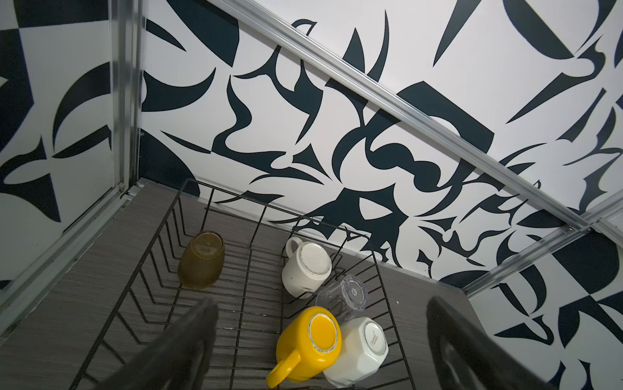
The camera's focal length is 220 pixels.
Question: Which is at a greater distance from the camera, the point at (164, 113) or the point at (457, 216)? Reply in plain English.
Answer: The point at (457, 216) is further.

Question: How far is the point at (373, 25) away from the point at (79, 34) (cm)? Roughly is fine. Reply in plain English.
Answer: That's roughly 44cm.

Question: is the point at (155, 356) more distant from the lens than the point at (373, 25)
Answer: no

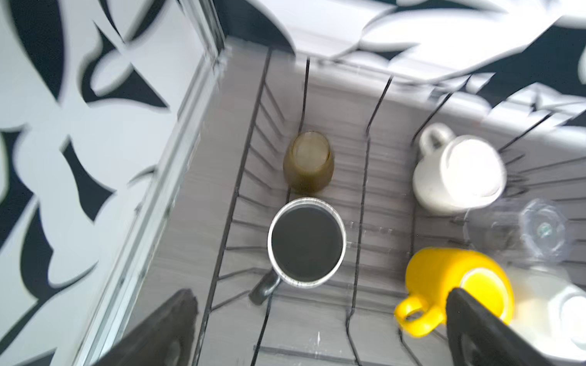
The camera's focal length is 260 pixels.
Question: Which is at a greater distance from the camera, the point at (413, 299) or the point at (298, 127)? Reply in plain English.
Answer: The point at (298, 127) is further.

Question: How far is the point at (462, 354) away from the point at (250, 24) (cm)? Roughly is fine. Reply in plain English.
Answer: That's roughly 48cm.

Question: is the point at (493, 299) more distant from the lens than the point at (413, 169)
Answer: no

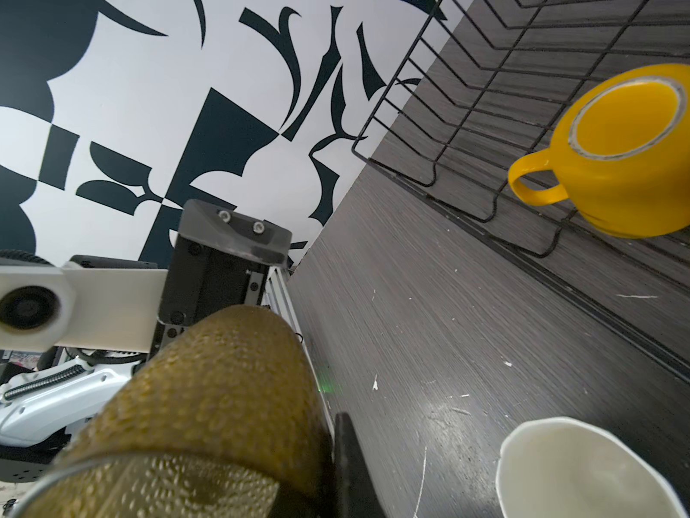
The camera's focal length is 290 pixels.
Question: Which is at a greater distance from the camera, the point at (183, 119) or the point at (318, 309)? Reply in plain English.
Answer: The point at (318, 309) is further.

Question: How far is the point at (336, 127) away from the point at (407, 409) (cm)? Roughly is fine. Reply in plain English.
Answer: That's roughly 46cm.

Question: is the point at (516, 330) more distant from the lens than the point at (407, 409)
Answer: no

